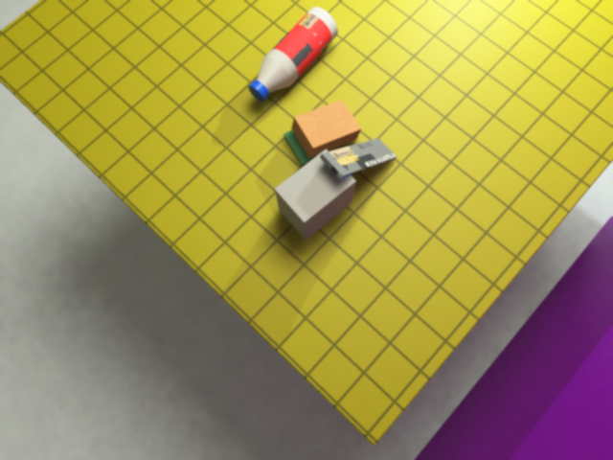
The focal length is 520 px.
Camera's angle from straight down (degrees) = 18
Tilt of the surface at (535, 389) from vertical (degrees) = 0
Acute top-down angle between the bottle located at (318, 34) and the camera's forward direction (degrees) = 42
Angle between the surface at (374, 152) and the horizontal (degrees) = 41
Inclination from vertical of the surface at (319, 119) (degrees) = 78
